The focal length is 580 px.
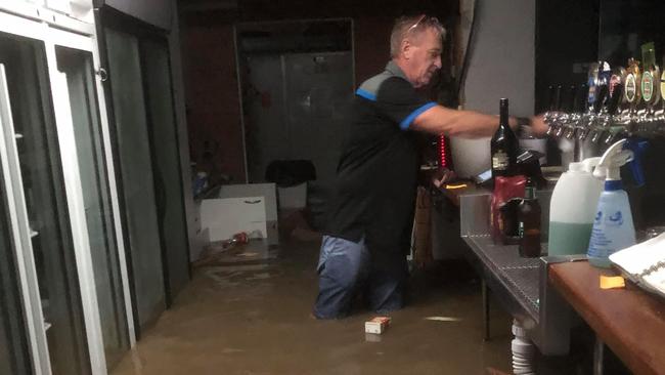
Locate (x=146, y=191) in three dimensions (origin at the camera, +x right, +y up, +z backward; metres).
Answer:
(-0.95, -0.02, -2.95)

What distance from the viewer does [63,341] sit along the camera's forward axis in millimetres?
2213

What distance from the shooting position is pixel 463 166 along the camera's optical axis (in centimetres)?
262

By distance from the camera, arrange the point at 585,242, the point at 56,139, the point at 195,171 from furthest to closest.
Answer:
1. the point at 195,171
2. the point at 56,139
3. the point at 585,242

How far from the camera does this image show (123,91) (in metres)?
2.77

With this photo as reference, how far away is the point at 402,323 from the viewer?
2.72 meters

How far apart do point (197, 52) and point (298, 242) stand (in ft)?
7.02

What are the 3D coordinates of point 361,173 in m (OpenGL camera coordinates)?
(0.13, 0.06, -2.61)

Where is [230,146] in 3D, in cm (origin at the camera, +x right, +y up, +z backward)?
(-95, 39, -544)

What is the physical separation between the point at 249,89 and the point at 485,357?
404 centimetres

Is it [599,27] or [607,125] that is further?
[599,27]

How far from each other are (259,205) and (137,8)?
1876 mm

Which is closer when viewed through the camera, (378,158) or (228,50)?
(378,158)

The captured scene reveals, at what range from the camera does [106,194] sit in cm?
243

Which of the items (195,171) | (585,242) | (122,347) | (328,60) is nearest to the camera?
(585,242)

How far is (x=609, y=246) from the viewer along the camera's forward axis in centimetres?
113

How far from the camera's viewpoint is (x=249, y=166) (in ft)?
18.9

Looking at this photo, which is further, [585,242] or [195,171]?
[195,171]

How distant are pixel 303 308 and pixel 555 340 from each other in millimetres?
1927

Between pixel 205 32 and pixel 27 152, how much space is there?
3.51 metres

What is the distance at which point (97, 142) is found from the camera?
7.85 feet

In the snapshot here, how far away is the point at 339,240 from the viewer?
2703 mm

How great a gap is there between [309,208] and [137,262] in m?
2.45
